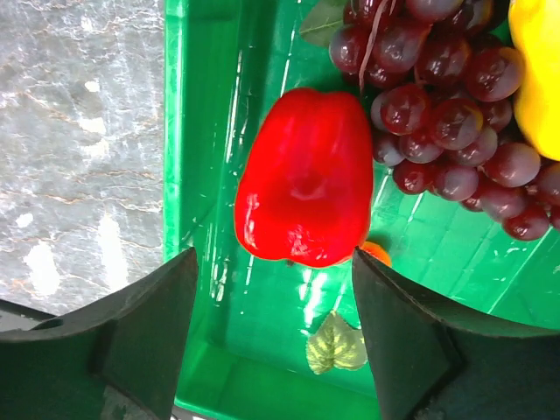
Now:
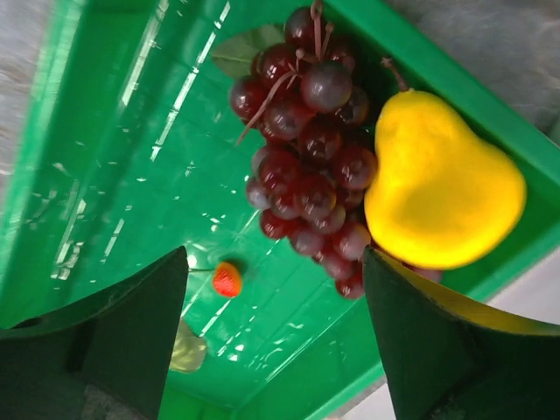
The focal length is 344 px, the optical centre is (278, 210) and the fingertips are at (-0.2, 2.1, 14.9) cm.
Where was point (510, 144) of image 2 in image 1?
out of view
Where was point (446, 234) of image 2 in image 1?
out of view
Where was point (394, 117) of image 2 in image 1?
out of view
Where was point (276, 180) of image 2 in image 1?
[405, 117]
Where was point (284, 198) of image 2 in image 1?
[419, 136]
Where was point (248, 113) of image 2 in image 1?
[354, 63]
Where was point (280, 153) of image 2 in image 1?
[401, 87]
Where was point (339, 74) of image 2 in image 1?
out of view
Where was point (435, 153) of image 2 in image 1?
out of view
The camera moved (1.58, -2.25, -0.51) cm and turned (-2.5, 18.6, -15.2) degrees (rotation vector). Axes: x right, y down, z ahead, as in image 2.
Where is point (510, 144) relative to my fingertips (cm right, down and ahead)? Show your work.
Match in image 1: out of view, so can't triangulate
Estimated depth ~ 14.4 cm
Right of the camera ~ 9.9 cm
Down from the camera ~ -2.8 cm
From the fingertips = (right, down, depth) - fingertips = (9.9, -2.8, 14.4) - (-0.2, 2.1, 14.9) = (10.1, -4.9, -0.5) cm
Between the fingers? no
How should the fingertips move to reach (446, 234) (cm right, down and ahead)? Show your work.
Match in image 1: out of view, so can't triangulate
Estimated depth ~ 15.5 cm
Right of the camera = (x - centre x) * depth / focal length = (446 - 278) * 15.5 / 344 = 7.6 cm
Down from the camera = (y - centre y) * depth / focal length = (234 - 210) * 15.5 / 344 = 1.1 cm
From the fingertips = (right, down, depth) - fingertips = (7.6, 1.1, 15.5) - (-0.2, 2.1, 14.9) = (7.8, -1.0, 0.6) cm
Between the fingers? no
